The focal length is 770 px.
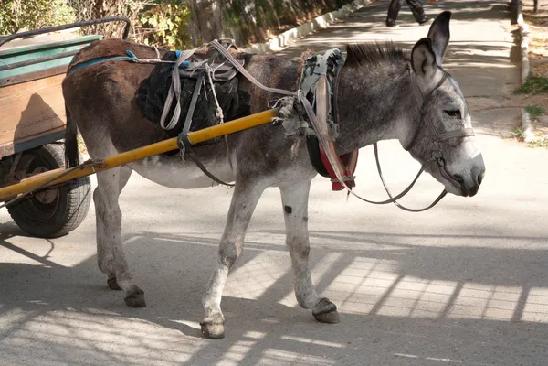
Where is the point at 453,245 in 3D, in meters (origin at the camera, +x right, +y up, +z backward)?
(1.55, -0.54, -6.63)

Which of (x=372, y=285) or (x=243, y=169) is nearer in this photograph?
(x=243, y=169)

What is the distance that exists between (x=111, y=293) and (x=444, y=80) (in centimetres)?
304

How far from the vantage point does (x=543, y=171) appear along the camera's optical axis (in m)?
8.52

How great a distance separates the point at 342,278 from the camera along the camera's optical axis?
20.0ft

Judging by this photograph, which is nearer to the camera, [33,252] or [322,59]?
[322,59]

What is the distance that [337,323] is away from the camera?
5.28 meters

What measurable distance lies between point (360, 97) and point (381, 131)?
0.82ft

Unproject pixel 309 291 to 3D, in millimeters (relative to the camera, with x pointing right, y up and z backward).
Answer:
(247, -760, -5398)

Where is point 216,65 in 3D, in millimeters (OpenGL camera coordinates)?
(-384, 777, -5090)

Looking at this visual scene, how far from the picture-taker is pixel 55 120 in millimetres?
6328

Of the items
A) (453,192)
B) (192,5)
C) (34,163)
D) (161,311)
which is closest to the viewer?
(453,192)

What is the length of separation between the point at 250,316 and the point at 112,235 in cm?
123

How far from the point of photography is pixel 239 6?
18938 millimetres

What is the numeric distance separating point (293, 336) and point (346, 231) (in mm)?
2146

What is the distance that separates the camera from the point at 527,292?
222 inches

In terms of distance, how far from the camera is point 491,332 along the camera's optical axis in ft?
16.6

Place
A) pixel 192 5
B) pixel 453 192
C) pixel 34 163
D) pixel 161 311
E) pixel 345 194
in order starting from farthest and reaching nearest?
1. pixel 192 5
2. pixel 345 194
3. pixel 34 163
4. pixel 161 311
5. pixel 453 192

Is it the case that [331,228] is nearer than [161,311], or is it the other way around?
[161,311]

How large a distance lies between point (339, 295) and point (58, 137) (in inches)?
104

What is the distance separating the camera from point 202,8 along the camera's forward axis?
1616 centimetres

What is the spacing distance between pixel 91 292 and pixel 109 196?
2.63 feet

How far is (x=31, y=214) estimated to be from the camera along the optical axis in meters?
7.02
